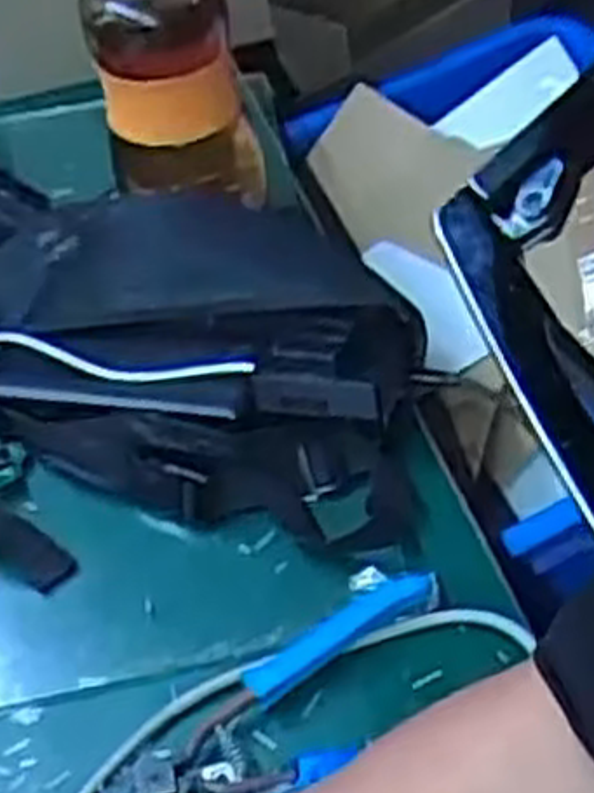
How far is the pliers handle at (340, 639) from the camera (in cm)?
64.2
